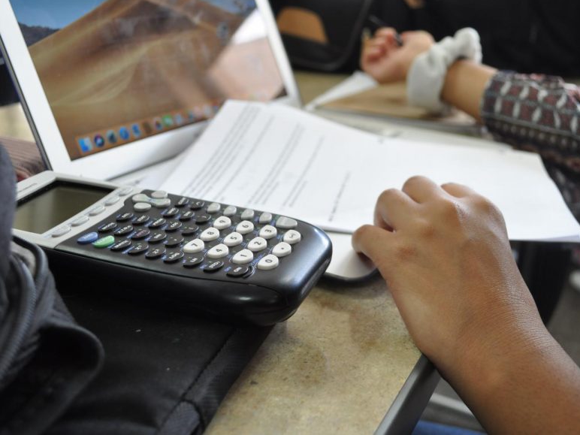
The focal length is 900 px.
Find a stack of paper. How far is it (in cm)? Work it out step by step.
Location: (354, 173)
Edge pixels: (188, 152), (561, 197)
Size in pixels = √((561 − 188)² + (197 − 152)²) = 376 px
True size ≈ 25.2 cm
Distance = focal length × true size ÷ size in pixels = 900 × 25.2 ÷ 376 = 60.3 cm
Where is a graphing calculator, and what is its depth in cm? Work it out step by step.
Location: (173, 248)
Edge pixels: (16, 212), (315, 279)
Size in pixels = √((315 − 16)² + (279 − 212)²) = 306 px
True size ≈ 15.0 cm
Distance = focal length × true size ÷ size in pixels = 900 × 15.0 ÷ 306 = 44.1 cm
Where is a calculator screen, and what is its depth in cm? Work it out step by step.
Location: (55, 206)
Edge pixels: (14, 222), (109, 188)
Size in pixels = √((109 − 14)² + (222 − 188)²) = 101 px
True size ≈ 5.3 cm
Distance = focal length × true size ÷ size in pixels = 900 × 5.3 ÷ 101 = 47.2 cm
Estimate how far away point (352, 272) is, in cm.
48.5
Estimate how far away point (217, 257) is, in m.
0.432
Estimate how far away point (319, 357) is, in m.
0.430
